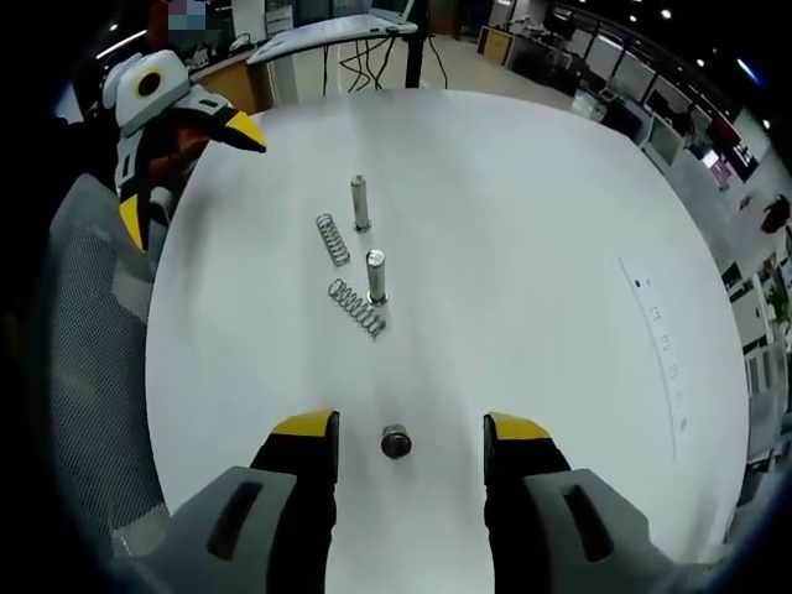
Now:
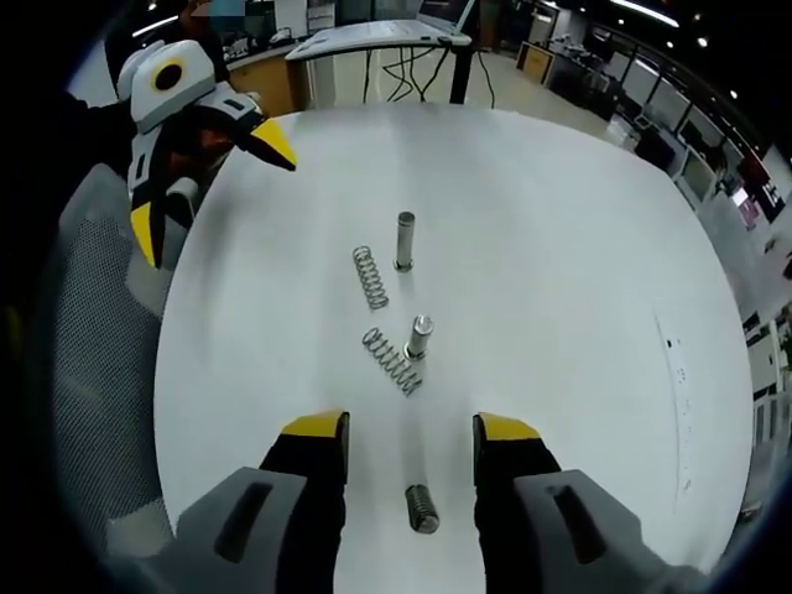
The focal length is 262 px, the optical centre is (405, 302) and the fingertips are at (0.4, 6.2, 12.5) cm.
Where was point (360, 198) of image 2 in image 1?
[323, 178]
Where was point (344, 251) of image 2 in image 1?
[310, 223]
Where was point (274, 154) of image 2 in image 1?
[247, 140]
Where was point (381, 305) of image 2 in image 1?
[344, 261]
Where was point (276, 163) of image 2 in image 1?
[249, 149]
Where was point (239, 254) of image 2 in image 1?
[217, 244]
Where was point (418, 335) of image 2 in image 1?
[373, 269]
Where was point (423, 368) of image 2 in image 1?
[387, 312]
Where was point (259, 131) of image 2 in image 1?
[233, 122]
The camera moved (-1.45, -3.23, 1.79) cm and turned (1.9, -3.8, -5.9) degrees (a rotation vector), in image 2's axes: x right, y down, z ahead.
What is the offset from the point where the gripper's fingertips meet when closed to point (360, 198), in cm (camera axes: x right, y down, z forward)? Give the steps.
Same point in image 1: (323, 178)
Lens distortion: too large to triangulate
Depth by eye ≈ 25.7 cm
Right of the camera ≈ -4.7 cm
Down from the camera ≈ -10.9 cm
From the fingertips = (right, down, depth) - fingertips = (-4.7, -10.9, 25.7) - (0.4, 6.2, 12.5) = (-5.1, -17.1, 13.2) cm
Is that point where the fingertips would close? no
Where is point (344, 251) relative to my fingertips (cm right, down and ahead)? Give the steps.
Same point in image 1: (310, 223)
Lens distortion: too large to triangulate
Depth by eye ≈ 22.7 cm
Right of the camera ≈ -5.5 cm
Down from the camera ≈ -4.6 cm
From the fingertips = (right, down, depth) - fingertips = (-5.5, -4.6, 22.7) - (0.4, 6.2, 12.5) = (-5.9, -10.8, 10.2) cm
Is that point where the fingertips would close? no
